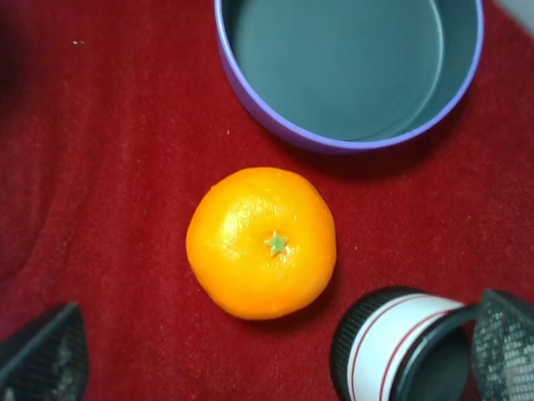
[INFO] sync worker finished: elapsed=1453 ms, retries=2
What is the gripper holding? The gripper isn't holding anything.
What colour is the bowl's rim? The bowl's rim is purple.
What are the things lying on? They are lying on a dark red, fabric-like surface.
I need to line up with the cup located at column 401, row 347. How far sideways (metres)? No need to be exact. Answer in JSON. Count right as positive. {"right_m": 0.05}
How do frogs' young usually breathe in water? Tadpoles usually breathe in water using gills.
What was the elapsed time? 1453 ms
